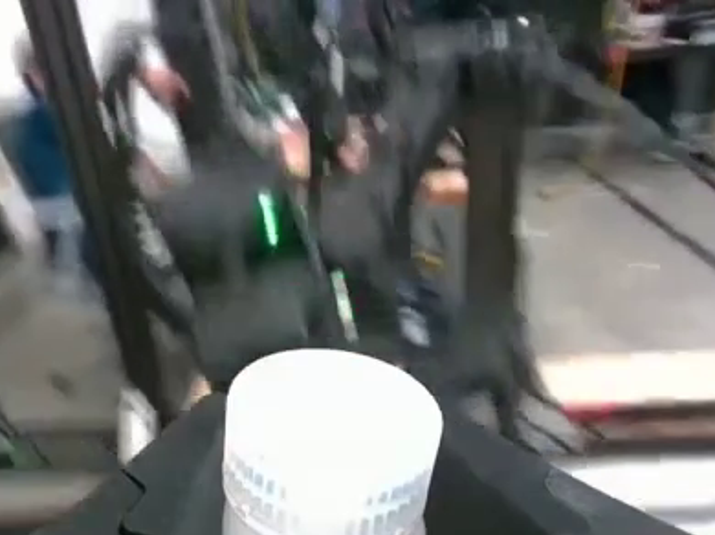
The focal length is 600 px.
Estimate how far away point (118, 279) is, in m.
0.591
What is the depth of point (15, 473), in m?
0.759
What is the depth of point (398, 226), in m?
0.368
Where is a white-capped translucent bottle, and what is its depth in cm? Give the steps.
Position in the image: (323, 495)
Edges: (225, 501), (425, 512)
Size in the image = sqrt((425 - 225)^2 + (512 - 501)^2) = 200 px
Real size ≈ 2.8 cm
Depth = focal length * real size / size in the image = 600 * 2.8 / 200 = 8.4 cm
